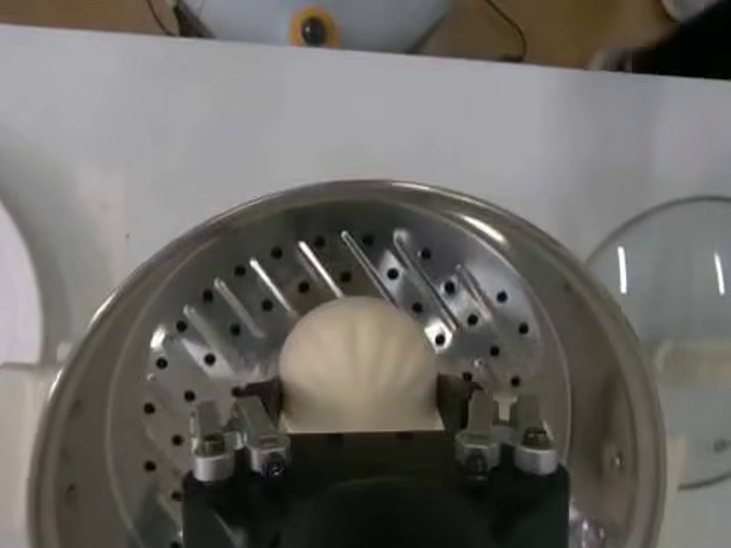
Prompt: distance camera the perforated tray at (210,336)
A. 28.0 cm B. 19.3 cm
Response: A

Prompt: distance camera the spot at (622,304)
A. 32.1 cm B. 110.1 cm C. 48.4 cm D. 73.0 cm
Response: C

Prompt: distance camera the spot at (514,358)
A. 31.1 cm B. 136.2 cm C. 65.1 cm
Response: A

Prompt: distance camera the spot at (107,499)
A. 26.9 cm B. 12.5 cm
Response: A

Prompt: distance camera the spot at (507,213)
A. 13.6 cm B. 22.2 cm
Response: B

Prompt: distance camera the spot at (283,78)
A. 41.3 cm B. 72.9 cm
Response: A

